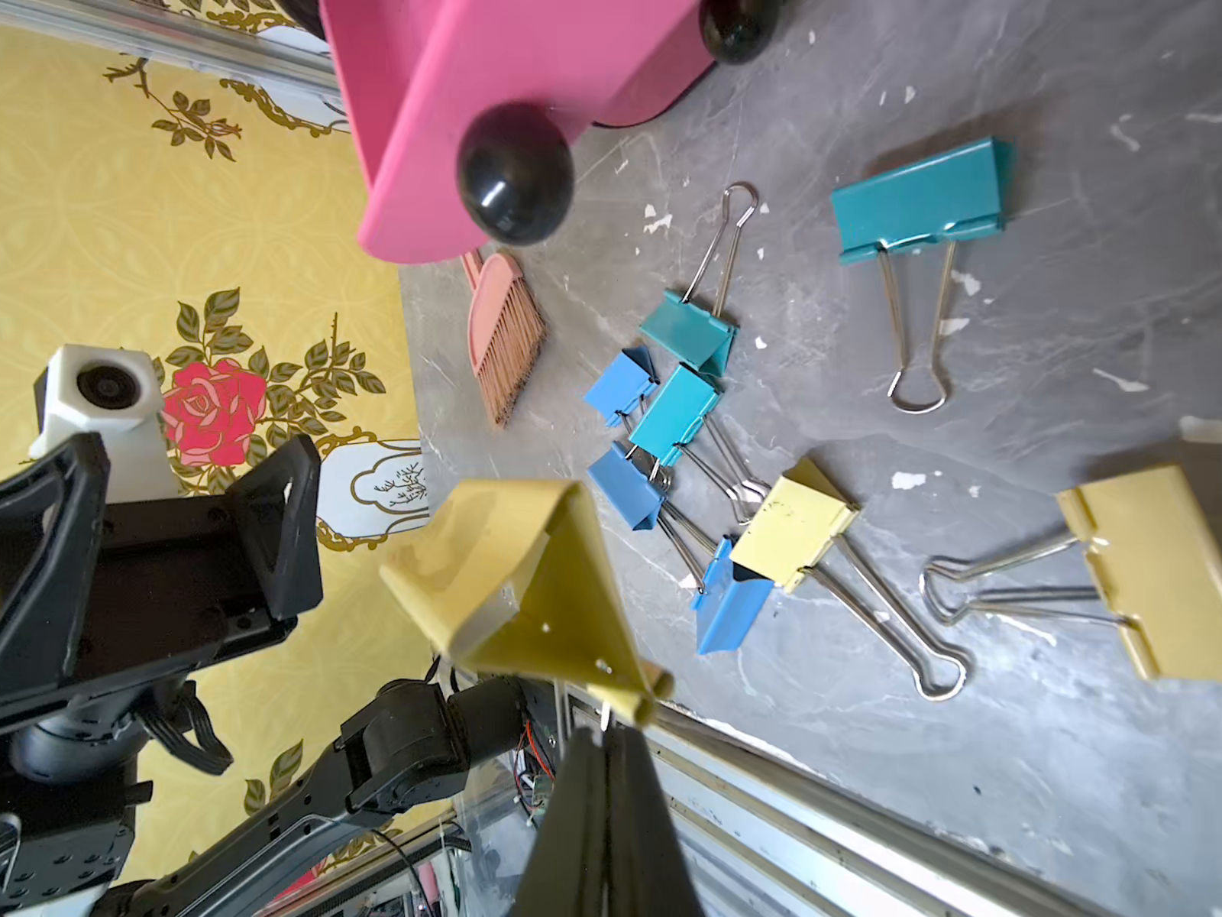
<question>Which is nearer to bumping into the bottom border of the picture: the black knob at [517, 173] or the pale yellow binder clip at [1164, 587]?</question>
<answer>The pale yellow binder clip</answer>
<question>If I nudge the black knob at [517, 173] away from the pale yellow binder clip at [1164, 587], which way does it travel in the photo, right or left?</question>
<answer>Left</answer>
<question>If the pale yellow binder clip at [1164, 587] were exchanged with the black knob at [517, 173], would the pale yellow binder clip at [1164, 587] have to travel rightward in the camera's view?</question>
<answer>No</answer>
